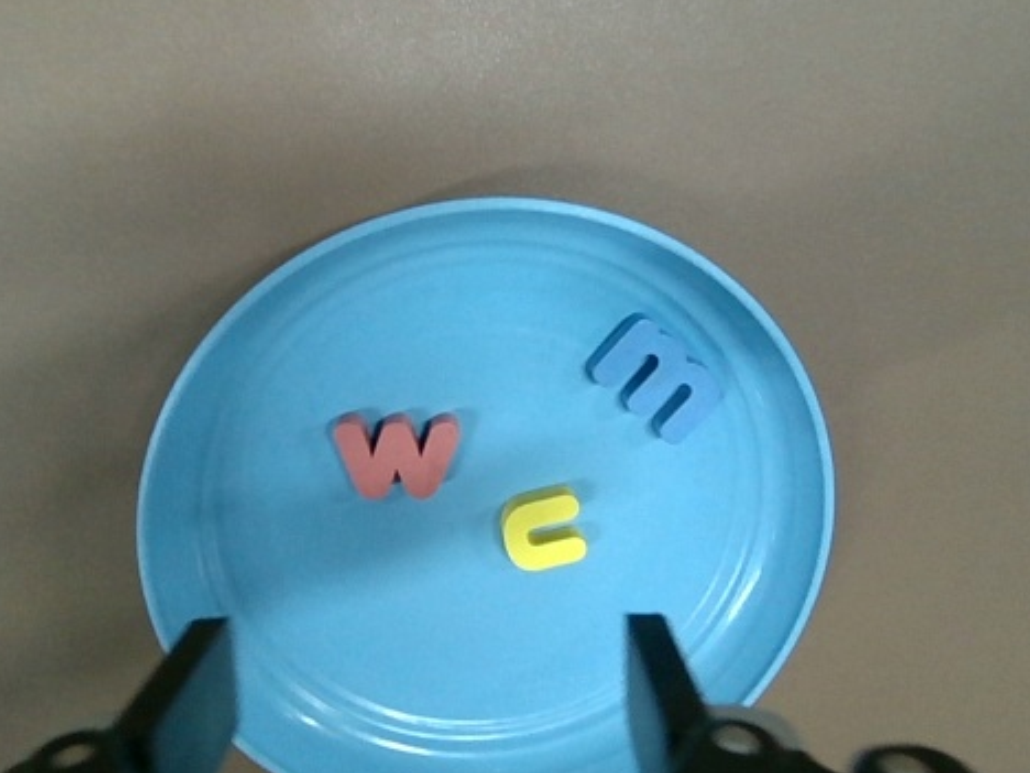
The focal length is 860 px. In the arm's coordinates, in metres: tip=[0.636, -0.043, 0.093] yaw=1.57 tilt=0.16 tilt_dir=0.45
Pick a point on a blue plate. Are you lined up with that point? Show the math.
Blue plate: pixel (430, 681)
Where the gripper would land: (425, 464)
Offset right in the image ≈ -0.001 m
Offset up in the image ≈ -0.077 m
Image right, in the arm's axes = (cos(yaw), sin(yaw)) = (cos(1.57), sin(1.57)) = (0.001, 1.000)
Image up, in the arm's axes = (-sin(yaw), cos(yaw)) = (-1.000, 0.001)
Move = offset right × image right + offset up × image up = -0.001 × (0.001, 1.000) + (-0.077) × (-1.000, 0.001) = (0.077, -0.001) m
Target = tip + move = (0.636, -0.043) + (0.077, -0.001) = (0.713, -0.044) m
Length of the move = √(0.077² + (-0.001)²) = 0.077 m
Lined up (within 0.02 m)? 0.077 ≥ 0.02, so no
